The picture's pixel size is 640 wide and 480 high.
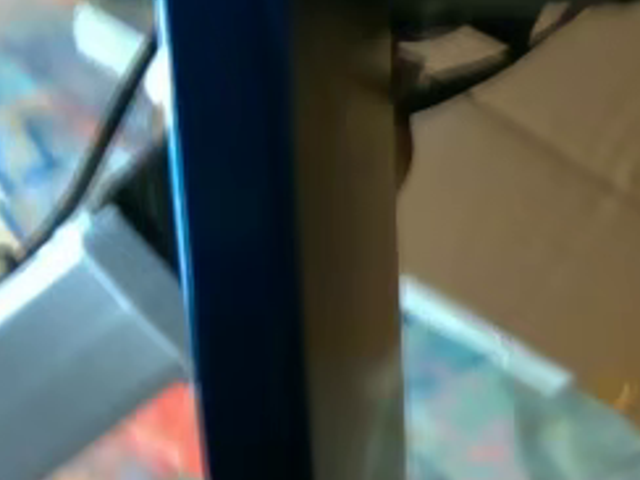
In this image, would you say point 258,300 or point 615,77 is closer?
point 258,300

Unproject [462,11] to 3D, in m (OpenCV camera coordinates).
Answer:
(0.022, -0.034, 0.127)

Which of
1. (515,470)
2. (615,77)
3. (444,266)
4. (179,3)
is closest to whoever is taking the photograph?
(179,3)

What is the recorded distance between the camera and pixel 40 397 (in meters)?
0.265

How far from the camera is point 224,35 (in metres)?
0.059

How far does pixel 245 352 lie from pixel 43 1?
0.940 metres

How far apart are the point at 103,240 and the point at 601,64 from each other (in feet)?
1.920

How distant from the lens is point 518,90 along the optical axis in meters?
0.757

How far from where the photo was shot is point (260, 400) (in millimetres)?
62

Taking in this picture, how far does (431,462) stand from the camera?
99.8 centimetres

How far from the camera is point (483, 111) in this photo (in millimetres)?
778

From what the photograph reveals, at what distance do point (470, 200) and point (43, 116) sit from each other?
0.476 m

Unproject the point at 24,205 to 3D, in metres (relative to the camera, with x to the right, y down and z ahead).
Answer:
(-0.323, -0.039, 1.052)

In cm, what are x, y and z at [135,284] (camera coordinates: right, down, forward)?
(-4.7, 1.2, 24.3)

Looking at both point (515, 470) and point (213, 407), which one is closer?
point (213, 407)

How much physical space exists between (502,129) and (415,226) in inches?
5.51

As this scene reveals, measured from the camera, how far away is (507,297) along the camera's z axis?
85.3 cm

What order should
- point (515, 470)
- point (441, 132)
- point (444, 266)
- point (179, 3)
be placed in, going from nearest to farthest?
1. point (179, 3)
2. point (441, 132)
3. point (444, 266)
4. point (515, 470)

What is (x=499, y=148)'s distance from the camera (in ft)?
2.582

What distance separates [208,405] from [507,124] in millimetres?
743

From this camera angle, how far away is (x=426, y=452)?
3.265 ft

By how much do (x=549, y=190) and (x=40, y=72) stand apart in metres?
0.547

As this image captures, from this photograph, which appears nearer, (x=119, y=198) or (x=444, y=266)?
(x=119, y=198)
